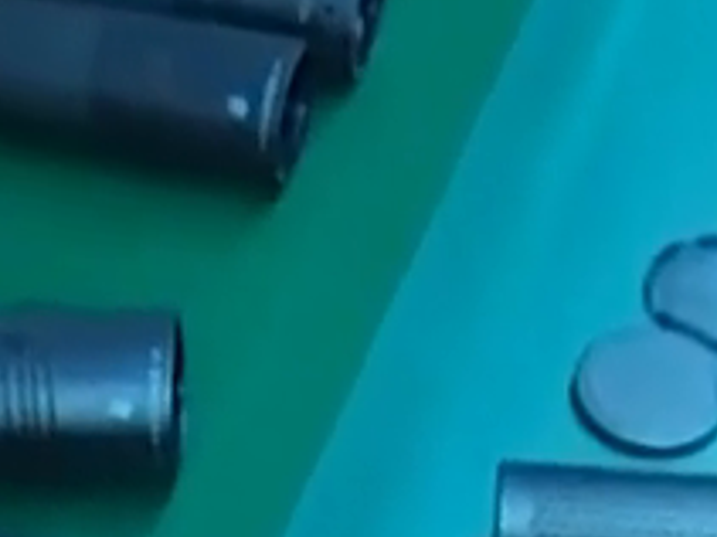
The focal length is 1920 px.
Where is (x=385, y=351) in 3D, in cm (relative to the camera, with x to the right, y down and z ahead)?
(1.0, 3.0, 69.9)

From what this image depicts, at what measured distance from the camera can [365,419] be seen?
26.50 inches

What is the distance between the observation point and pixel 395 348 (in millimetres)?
703

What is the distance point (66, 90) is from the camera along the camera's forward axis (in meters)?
0.72

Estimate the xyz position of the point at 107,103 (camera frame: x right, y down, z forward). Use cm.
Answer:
(-9.5, -6.2, 72.2)

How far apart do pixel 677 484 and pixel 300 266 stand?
222 mm

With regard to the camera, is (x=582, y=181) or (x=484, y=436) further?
(x=582, y=181)

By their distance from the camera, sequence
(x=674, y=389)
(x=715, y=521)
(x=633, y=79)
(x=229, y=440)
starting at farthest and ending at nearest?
(x=633, y=79) > (x=229, y=440) > (x=674, y=389) > (x=715, y=521)

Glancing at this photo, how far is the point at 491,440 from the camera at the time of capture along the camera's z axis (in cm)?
67.8

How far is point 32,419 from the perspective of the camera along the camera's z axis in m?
0.61

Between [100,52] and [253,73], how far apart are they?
0.06 m

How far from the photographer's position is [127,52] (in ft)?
2.40

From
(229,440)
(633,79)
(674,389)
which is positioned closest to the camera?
(674,389)

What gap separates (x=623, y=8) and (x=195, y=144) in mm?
242

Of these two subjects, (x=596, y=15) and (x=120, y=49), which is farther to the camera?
(x=596, y=15)

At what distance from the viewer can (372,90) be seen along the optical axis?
783 mm

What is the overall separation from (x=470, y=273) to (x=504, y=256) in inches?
0.70

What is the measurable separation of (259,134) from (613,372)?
16.9cm

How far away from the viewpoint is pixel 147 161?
749 mm

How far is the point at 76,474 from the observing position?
627mm

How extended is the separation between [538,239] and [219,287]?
4.91 inches

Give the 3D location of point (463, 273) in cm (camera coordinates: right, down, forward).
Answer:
(3.9, 0.2, 72.9)

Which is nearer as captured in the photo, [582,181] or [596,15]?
[582,181]
